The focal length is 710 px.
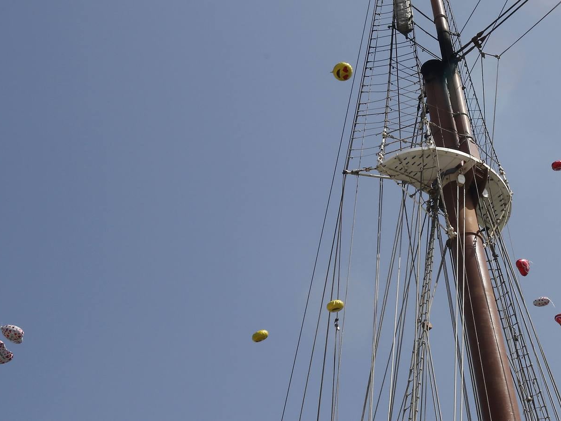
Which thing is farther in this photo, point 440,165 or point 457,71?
point 457,71

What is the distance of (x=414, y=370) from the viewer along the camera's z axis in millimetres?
14558

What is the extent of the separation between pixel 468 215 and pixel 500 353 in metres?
3.94

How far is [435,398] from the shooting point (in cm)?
1550

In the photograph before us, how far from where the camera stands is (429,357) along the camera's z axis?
1507 cm

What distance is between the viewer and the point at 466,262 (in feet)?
51.0

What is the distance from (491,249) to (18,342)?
12454mm

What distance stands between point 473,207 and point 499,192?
1.16 metres

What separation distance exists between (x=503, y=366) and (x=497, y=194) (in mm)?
5594

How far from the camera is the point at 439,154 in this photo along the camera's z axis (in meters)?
16.8

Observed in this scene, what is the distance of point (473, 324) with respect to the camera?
1425 centimetres

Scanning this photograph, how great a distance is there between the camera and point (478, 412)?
1380 cm

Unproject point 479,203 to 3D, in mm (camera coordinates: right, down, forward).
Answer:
(4777, -163, 17069)

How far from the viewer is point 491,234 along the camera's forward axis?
676 inches

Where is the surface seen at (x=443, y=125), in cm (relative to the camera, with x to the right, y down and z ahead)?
(427, -223, 1855)

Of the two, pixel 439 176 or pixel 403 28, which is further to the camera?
pixel 403 28

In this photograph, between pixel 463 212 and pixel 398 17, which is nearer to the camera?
pixel 463 212

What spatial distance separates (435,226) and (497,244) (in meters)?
1.63

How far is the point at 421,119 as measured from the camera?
1913 centimetres

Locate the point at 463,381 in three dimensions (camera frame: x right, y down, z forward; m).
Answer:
(3.51, 3.29, 13.66)

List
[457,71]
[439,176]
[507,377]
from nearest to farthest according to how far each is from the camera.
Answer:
[507,377] → [439,176] → [457,71]

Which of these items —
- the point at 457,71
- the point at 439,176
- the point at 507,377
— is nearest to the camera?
the point at 507,377

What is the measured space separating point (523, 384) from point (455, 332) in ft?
6.42
